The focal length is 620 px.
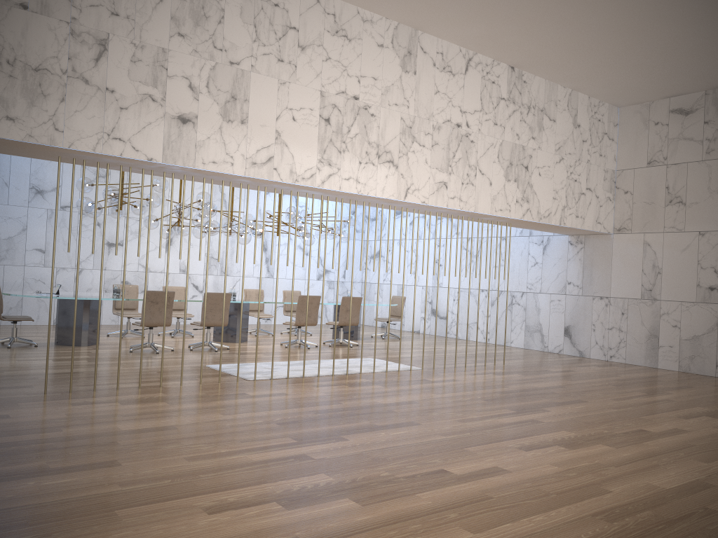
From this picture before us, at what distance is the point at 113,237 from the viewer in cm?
1420

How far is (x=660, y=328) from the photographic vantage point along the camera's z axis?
11.4 m

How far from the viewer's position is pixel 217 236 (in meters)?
15.7

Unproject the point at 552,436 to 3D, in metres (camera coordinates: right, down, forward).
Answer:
(1.77, 1.54, 5.69)

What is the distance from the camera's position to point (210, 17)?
708 centimetres

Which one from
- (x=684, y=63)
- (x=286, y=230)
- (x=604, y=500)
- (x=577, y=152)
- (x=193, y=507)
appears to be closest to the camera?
(x=193, y=507)

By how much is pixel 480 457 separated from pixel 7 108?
5.32 meters

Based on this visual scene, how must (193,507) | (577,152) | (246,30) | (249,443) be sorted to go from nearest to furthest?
(193,507)
(249,443)
(246,30)
(577,152)

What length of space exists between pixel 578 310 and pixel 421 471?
9262mm

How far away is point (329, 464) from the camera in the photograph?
4.50m

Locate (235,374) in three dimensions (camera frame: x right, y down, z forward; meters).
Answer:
(-1.62, 1.39, 8.19)

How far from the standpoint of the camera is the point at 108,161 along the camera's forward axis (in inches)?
270

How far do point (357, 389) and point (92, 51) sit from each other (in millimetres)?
4748

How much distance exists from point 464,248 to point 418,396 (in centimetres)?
845

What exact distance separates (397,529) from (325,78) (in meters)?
6.11

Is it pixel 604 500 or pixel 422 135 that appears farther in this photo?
pixel 422 135

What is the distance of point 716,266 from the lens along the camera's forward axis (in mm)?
10670

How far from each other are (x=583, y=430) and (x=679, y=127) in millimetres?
7655

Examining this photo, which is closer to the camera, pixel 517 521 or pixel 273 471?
pixel 517 521

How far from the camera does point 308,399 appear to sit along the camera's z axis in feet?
22.3

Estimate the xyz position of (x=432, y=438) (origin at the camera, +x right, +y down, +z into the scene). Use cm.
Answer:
(63, 147, 538)

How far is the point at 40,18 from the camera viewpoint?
19.8 feet

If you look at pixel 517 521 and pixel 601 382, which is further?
pixel 601 382
